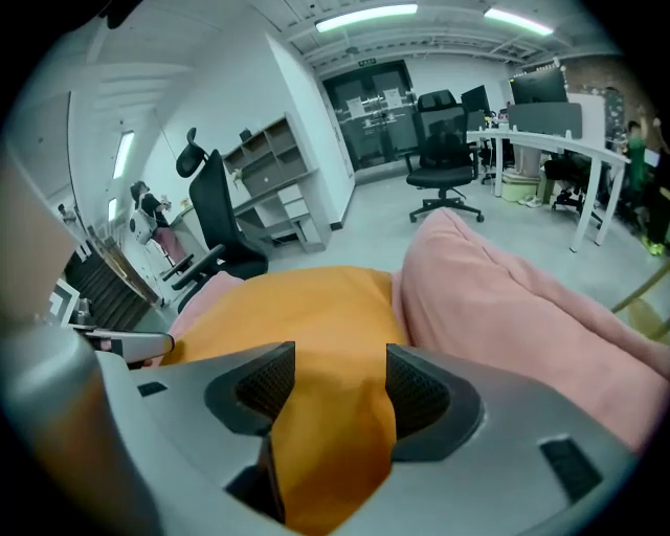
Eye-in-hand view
From where the camera stands, is the point at (272, 242) or the point at (243, 197) closer? Answer in a sentence.
The nearer one is the point at (243, 197).
Measure how far the point at (349, 179) and the point at (345, 138) are from each other. Answer in meters. Tell me briefly.
Estimated: 1.38 m.
Determine the distance from the point at (243, 197) to the point at (364, 182). Answer in meters. Tell me briefly.
Best guess: 2.64 m.
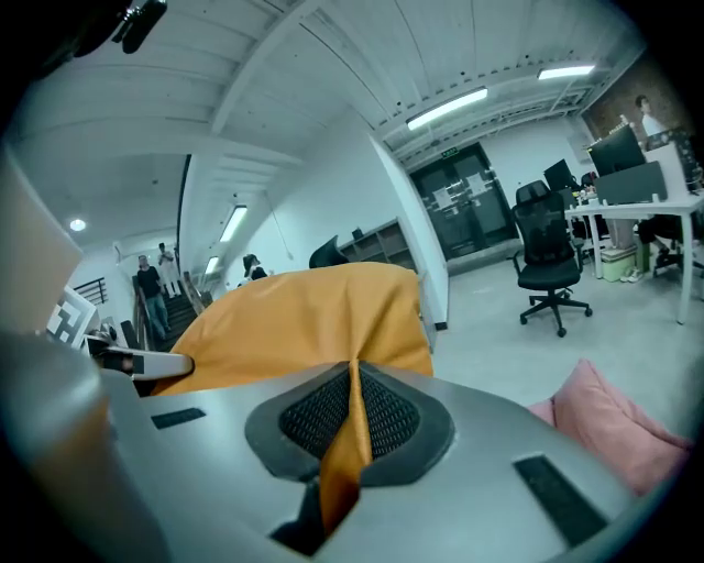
From where the camera stands, is the point at (414, 136) or the point at (377, 211) closer? Answer in a sentence.
The nearer one is the point at (377, 211).
Measure how far the point at (377, 211) and the point at (270, 218) are from each other. Answer in meters. Tell me briefly.
Estimated: 2.00 m.
Determine the distance from the point at (414, 136) to the point at (501, 256). Answer in meters. Tell me briefly.
Best guess: 2.88 m.
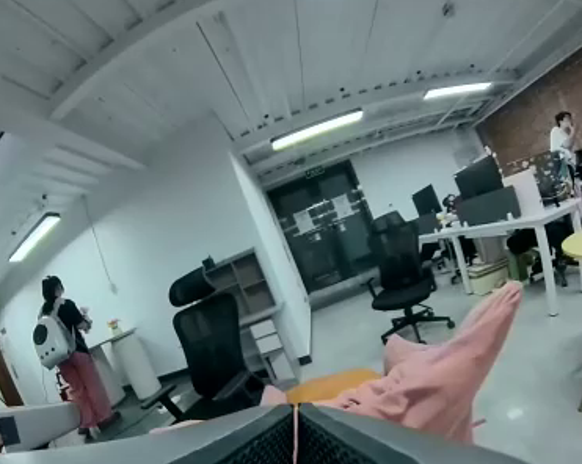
From where the camera stands, is the point at (436, 118) or the point at (402, 323) closer? Answer in a sentence.
The nearer one is the point at (402, 323).
Measure how far the point at (402, 323) and the point at (105, 275) are from each other. Answer in meters. Tell me briefly.
Estimated: 3.31 m.
Determine the distance from the point at (242, 326) to the point at (352, 257). Answer in meters. Tell me briefly.
Best guess: 3.00 m.
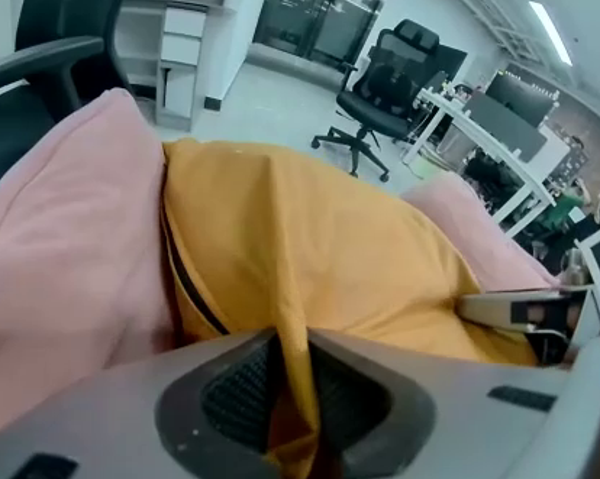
From where the camera stands, is the point at (322, 36) or the point at (389, 178) closer? Answer in a sentence.
The nearer one is the point at (389, 178).
Measure how far the point at (389, 178) and the point at (192, 88) are from each other. Answer in meters. Tell me briefly.
Estimated: 1.57 m.
Determine the distance from the point at (450, 214) to the point at (322, 36). Answer in meters. Tell me briefly.
Best guess: 3.99 m.
